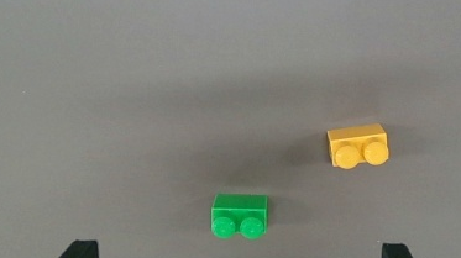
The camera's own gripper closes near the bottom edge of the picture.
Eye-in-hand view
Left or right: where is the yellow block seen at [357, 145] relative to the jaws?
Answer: Right.
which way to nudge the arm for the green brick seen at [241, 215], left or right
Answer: Left.
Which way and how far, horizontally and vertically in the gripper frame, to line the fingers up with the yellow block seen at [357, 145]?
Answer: 10.3 centimeters right and 4.8 centimeters down.
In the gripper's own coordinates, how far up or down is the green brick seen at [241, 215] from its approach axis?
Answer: 13.2 centimeters down.
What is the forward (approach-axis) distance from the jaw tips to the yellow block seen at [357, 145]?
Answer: Around 35.6 centimeters.
